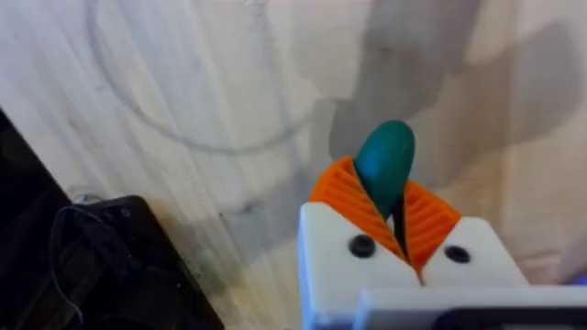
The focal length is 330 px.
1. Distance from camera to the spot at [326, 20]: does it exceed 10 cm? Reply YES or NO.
YES
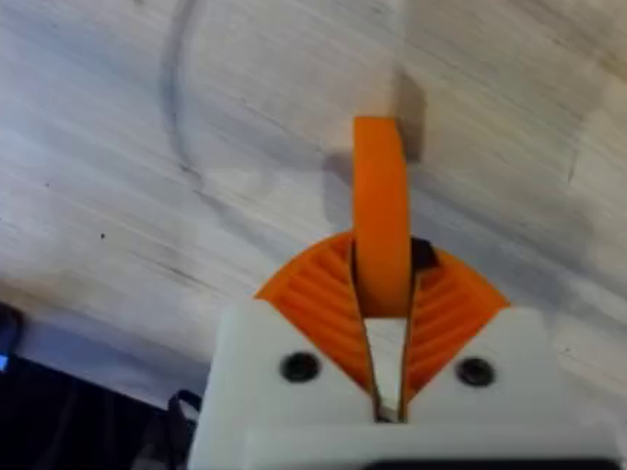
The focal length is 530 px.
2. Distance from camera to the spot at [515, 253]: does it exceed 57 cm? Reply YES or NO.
NO
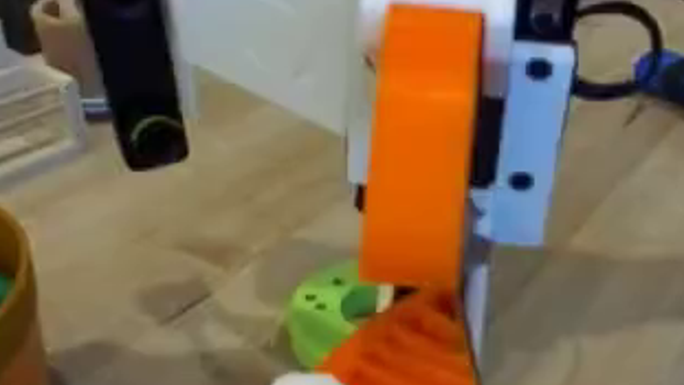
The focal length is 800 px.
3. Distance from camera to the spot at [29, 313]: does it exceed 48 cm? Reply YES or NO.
NO
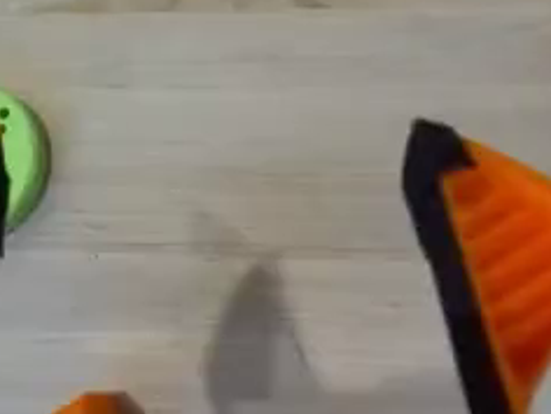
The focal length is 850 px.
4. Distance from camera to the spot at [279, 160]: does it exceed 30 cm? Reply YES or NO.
YES
